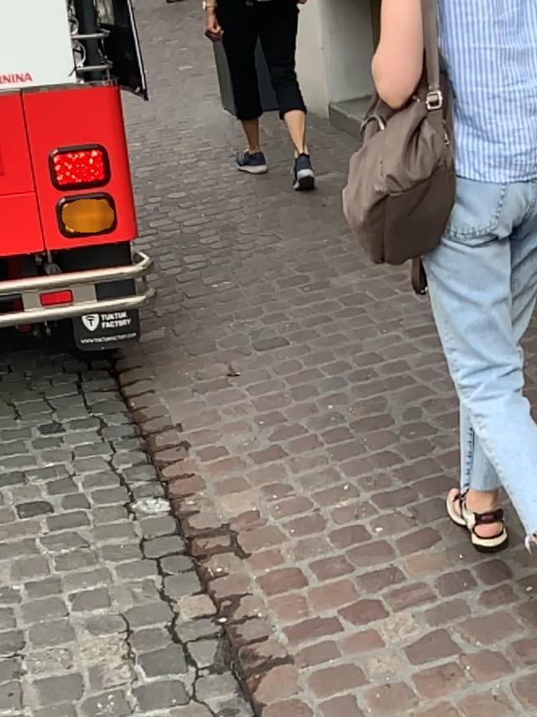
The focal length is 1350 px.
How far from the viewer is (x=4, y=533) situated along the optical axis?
129 inches

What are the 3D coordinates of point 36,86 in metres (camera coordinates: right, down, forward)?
(-0.61, -0.72, 3.78)

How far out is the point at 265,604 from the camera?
284 centimetres

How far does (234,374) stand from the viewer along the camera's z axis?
4.06 m

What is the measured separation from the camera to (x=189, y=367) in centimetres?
415

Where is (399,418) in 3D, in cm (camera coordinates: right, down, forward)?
(35, 16, 360)

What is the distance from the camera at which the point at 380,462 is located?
3.37 metres

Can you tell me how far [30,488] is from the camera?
3.50 m

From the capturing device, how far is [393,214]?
7.72 feet

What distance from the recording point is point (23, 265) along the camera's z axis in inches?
154

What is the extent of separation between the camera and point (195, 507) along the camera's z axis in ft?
10.8
